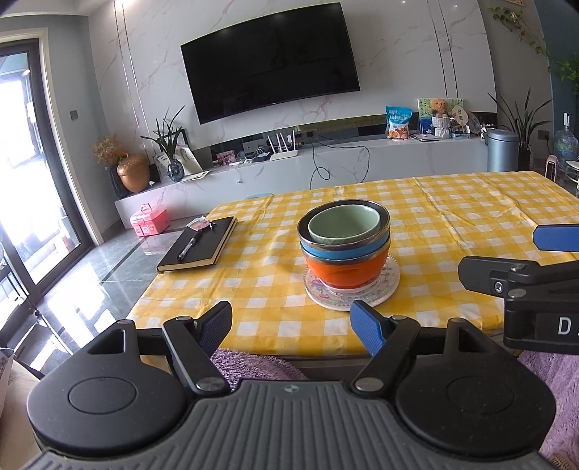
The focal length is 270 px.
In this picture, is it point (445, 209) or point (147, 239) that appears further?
point (147, 239)

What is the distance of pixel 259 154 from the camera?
6.218 feet

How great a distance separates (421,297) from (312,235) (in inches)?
6.91

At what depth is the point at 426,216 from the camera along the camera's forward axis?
0.524 m

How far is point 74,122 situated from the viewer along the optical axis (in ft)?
5.375

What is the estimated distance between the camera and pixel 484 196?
54.3cm

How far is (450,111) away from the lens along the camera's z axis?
4.940 ft

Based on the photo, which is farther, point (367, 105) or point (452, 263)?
point (367, 105)

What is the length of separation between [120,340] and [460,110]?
2149 mm

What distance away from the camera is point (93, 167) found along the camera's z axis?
1926 mm

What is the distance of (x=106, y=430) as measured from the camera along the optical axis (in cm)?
3.6

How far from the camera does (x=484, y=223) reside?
1.463 feet

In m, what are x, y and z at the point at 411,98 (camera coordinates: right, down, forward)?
(0.856, -1.010, 1.582)

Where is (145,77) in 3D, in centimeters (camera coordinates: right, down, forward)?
(-120.2, -136.8, 170.2)

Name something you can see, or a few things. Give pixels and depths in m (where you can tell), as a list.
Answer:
- table (453,217): 0.492 m
- black notebook (200,249): 0.558 m
- patterned plate (350,297)

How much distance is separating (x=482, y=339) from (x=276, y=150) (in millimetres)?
1943

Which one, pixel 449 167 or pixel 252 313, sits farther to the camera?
pixel 449 167

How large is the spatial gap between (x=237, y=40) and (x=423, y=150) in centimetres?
146.1
